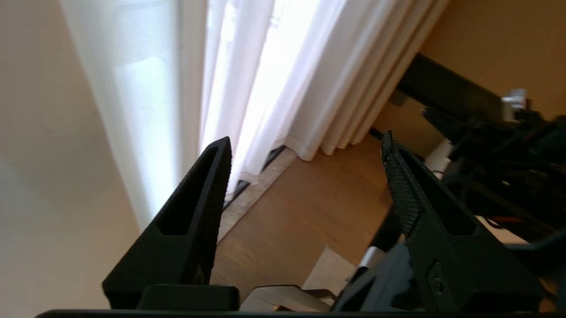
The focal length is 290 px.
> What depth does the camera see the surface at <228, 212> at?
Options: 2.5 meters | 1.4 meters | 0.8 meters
1.4 meters
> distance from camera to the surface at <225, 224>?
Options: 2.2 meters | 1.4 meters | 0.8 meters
1.4 meters
